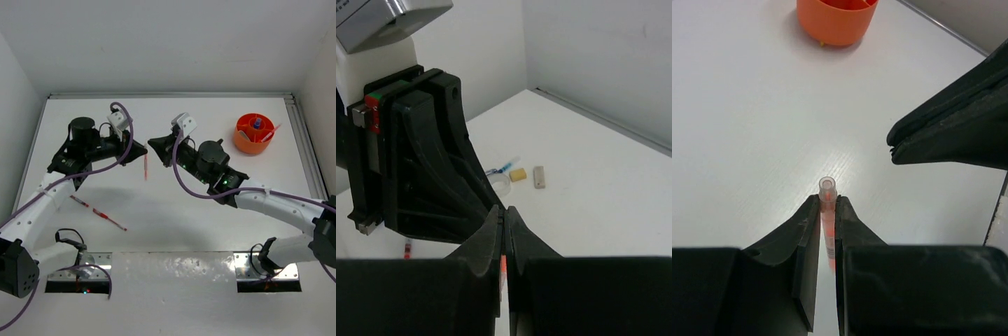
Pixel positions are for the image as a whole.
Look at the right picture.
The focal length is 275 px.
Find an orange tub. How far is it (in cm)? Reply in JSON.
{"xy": [836, 21], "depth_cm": 47.4}
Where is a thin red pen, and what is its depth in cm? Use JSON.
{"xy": [827, 187], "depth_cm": 13.1}
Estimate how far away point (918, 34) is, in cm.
61.6
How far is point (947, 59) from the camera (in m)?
0.60
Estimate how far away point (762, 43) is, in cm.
50.4
